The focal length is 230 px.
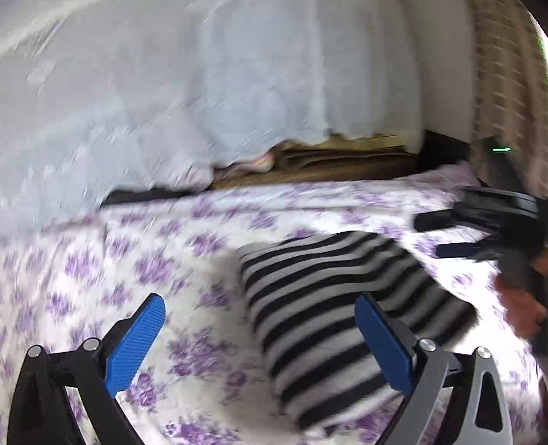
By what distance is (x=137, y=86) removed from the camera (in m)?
0.411

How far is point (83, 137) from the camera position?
0.407 metres

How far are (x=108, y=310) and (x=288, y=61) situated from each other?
60.1 cm

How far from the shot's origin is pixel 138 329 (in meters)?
0.079

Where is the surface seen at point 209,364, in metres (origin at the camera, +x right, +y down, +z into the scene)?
(-0.060, 0.135, 0.187)

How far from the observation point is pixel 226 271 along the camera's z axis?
31.6 centimetres

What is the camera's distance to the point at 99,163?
456 millimetres

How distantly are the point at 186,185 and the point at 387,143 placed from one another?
0.613 metres

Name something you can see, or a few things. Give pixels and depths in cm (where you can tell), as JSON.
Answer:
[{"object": "striped knit", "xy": [338, 316]}, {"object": "floral bedsheet", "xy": [73, 286], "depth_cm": 26.5}]

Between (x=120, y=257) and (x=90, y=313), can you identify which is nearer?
(x=90, y=313)

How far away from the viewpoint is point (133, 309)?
246 mm

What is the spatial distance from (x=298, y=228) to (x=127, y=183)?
1.483ft

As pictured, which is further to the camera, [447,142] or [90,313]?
[447,142]

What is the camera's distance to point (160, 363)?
0.593ft

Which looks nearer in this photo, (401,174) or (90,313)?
(90,313)

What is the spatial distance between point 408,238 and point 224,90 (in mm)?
493

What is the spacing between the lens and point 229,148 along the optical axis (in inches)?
20.87

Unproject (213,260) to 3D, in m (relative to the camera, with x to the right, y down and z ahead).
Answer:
(-0.089, 0.056, 0.337)
